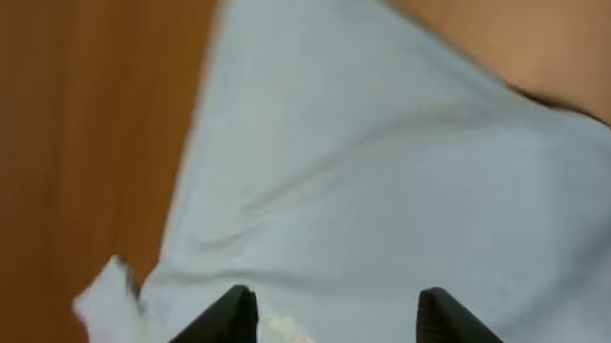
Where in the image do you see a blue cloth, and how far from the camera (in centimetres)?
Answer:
(445,182), 23 cm
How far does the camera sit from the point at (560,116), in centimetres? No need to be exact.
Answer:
18
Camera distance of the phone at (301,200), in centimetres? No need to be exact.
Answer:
not visible
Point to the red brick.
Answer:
no red brick in this image
